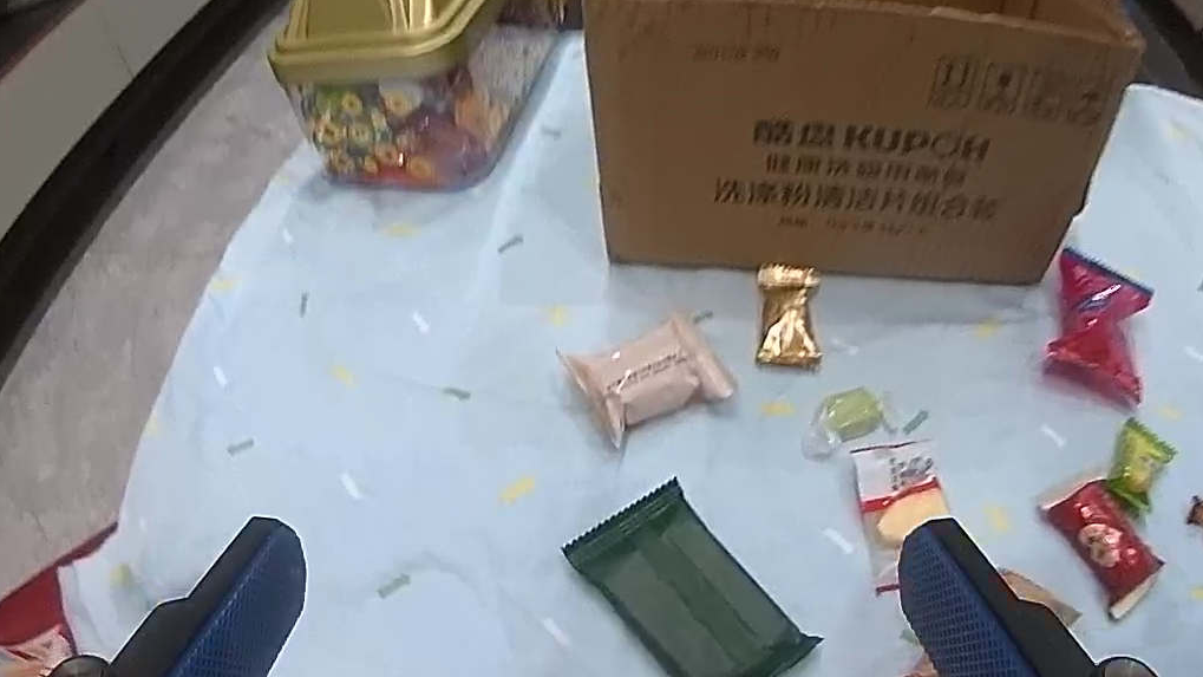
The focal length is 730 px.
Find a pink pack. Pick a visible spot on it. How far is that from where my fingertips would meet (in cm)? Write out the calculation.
Where the fingertips would meet: pixel (600, 507), depth ≈ 13.1 cm
Pink pack: pixel (646, 377), depth ≈ 30.1 cm
Ahead = object depth − fingertip depth = 30.1 − 13.1 = 17.0 cm
Right of the fingertips ≈ 1.9 cm
Down from the fingertips ≈ -1.0 cm
Total distance = √(ahead² + right² + down²) = √(17.0² + 1.9² + (-1.0)²) = 17.1 cm
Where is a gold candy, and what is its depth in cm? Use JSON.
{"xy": [786, 313], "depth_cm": 33.3}
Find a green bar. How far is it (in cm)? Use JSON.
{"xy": [687, 612], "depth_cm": 25.2}
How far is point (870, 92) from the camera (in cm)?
26.4
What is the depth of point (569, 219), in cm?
39.6
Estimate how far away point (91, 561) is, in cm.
23.1
